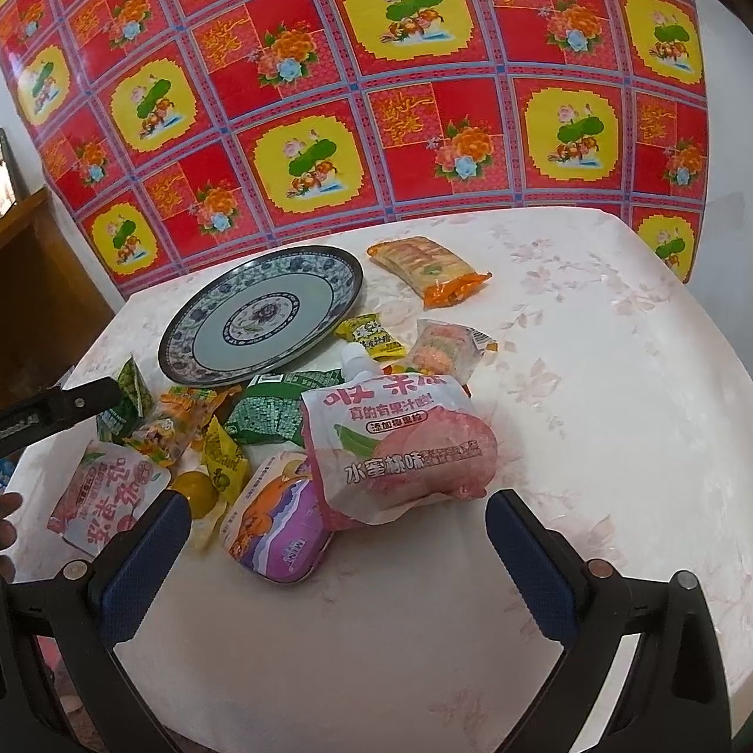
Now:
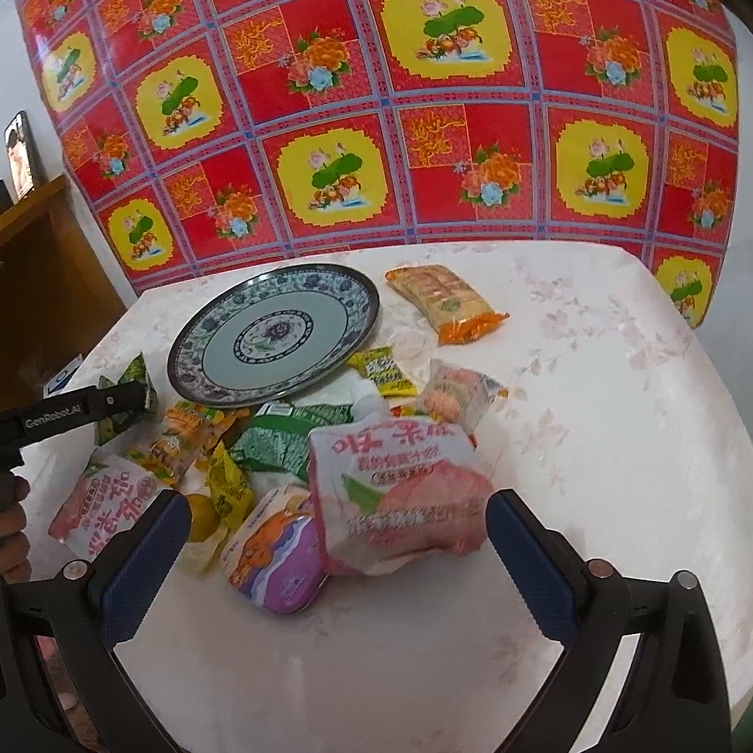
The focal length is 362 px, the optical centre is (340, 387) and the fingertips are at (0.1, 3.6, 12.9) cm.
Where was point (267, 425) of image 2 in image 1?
[259, 394]
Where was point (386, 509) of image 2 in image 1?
[383, 454]
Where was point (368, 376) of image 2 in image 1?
[356, 340]
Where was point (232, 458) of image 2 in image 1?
[226, 431]
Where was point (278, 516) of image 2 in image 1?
[276, 482]
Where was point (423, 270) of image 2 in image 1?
[404, 242]
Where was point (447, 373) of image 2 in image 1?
[434, 329]
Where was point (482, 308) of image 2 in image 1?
[464, 270]
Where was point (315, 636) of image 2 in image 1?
[321, 604]
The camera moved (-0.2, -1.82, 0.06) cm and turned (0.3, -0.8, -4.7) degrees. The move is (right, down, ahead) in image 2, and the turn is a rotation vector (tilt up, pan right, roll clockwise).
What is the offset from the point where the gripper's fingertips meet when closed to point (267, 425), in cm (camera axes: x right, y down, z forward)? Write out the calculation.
In image 1: (259, 394)
Lens distortion: small
Corrected for the turn = (259, 394) rotated by (-0.3, 0.8, 4.7) degrees = (264, 389)
Shift in y = 389 - 425 = -36 px
Pixels from centre = 389 - 387 = 2 px
Depth = (focal length · move down - pixels from centre · move ahead) / shift = (362 · (-1.82) - 2 · 0.06) / (-36) = (-658.84 - 0.12) / (-36) = -658.96 / (-36) = 18.3 cm
Right of the camera = (x - centre x) · depth / focal length = (267 - 340) · 18.3 / 362 = -3.7 cm
Down from the camera = (y - centre y) · depth / focal length = (425 - 387) · 18.3 / 362 = 1.9 cm
Offset = (right, down, depth) - fingertips = (-3.7, 1.9, 18.3) - (0.1, 3.6, 12.9) = (-3.8, -1.7, 5.4) cm
Between the fingers? no
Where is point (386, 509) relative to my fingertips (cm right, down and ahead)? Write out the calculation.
In image 1: (383, 454)
Lens distortion: too large to triangulate
Depth ≈ 12.5 cm
Right of the camera ≈ 1.6 cm
Down from the camera ≈ 4.4 cm
Offset = (right, down, depth) - fingertips = (1.6, 4.4, 12.5) - (0.1, 3.6, 12.9) = (1.5, 0.8, -0.4) cm
Between the fingers? yes
